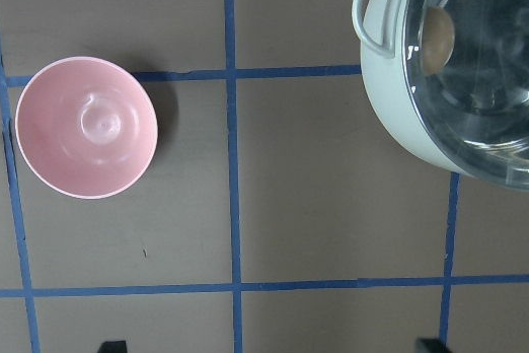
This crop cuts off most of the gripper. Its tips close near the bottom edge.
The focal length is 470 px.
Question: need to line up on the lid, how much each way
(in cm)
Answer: right 22.4, up 16.0

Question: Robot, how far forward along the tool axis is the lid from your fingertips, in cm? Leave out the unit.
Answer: 30.6

